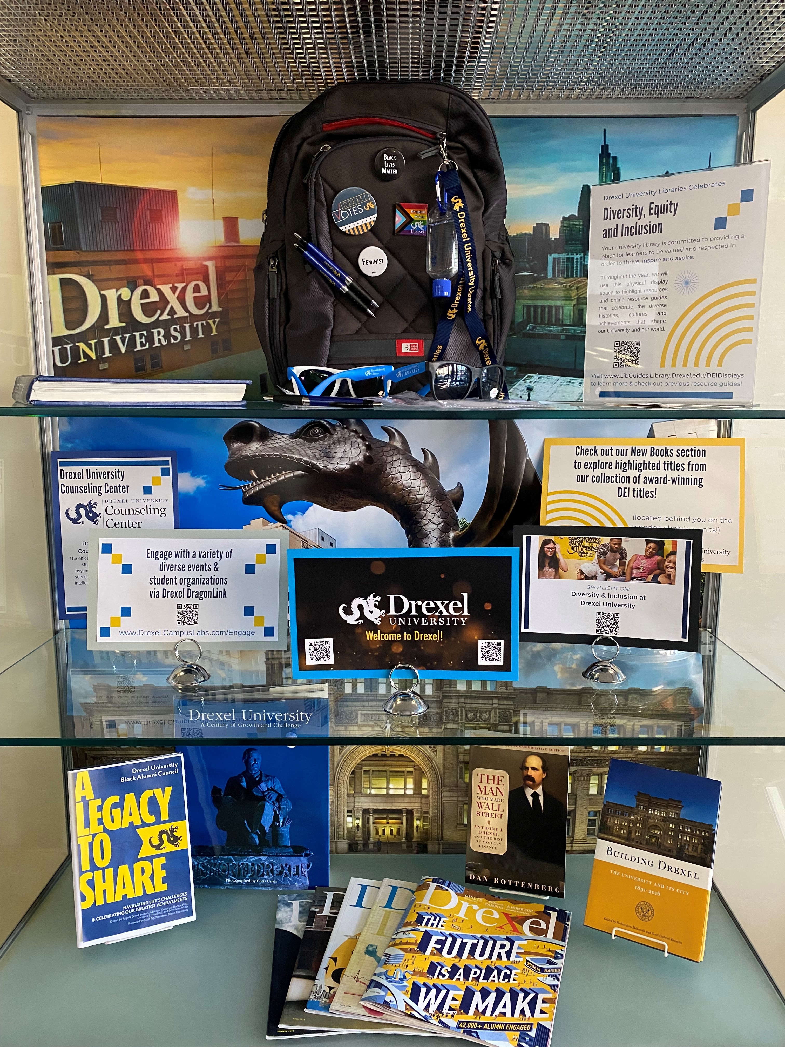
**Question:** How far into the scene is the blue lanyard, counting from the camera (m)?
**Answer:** 1.31

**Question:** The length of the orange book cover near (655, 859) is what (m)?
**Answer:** 0.25

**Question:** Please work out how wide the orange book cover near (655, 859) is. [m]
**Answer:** 0.16

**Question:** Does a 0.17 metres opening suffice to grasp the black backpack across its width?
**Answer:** no

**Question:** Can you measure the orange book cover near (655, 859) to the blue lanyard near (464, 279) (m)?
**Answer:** 0.83

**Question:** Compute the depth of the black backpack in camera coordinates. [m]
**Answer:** 1.32

